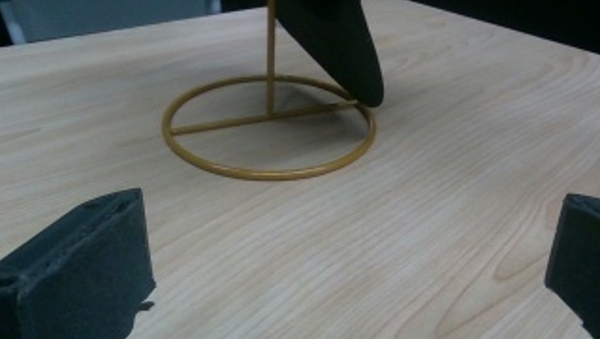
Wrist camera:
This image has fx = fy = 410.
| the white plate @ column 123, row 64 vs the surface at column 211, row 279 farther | Not found |
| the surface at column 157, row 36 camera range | 47.8cm |
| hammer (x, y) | No hammer in this image |
